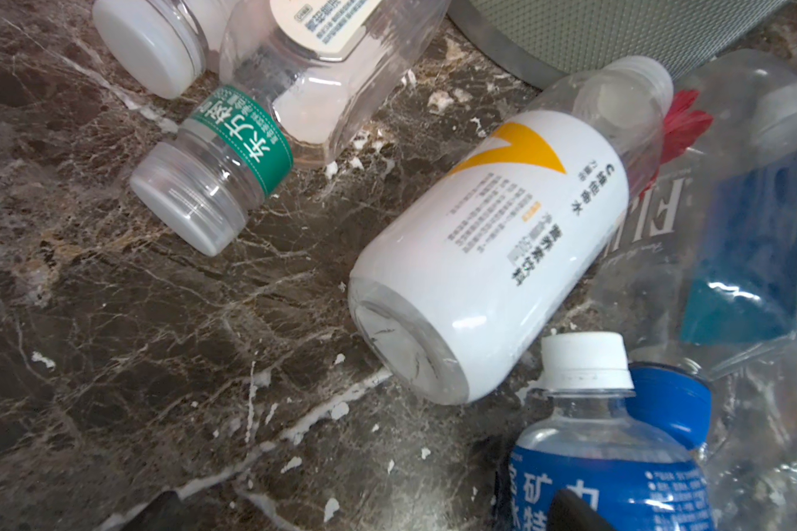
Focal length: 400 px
**Question:** Turning the picture 90 degrees anticlockwise into portrait, which half would hold the blue cap at <668, 403>, the top or bottom?
**Answer:** Top

**Question:** Which direction, right or left, in the camera's frame, would you tell someone to slide the gripper so it sits level with the blue cap at <668, 403> side to side?
**Answer:** Right

**Question:** Imagine arms parked at each side of the frame. Which arm, left or right, would need to stretch less to reach the white-capped blue bottle at <594, 452>?
**Answer:** Right

**Question:** If the photo is cropped starting at the lower edge, would the white-capped blue bottle at <594, 452> be removed before the white-labelled bottle at <461, 281>?
**Answer:** Yes

**Question:** If I tell a helper to swap the white-labelled bottle at <461, 281> with the white-capped blue bottle at <594, 452>, in which direction would they carry the white-labelled bottle at <461, 281> across the image, right or left?
**Answer:** Right

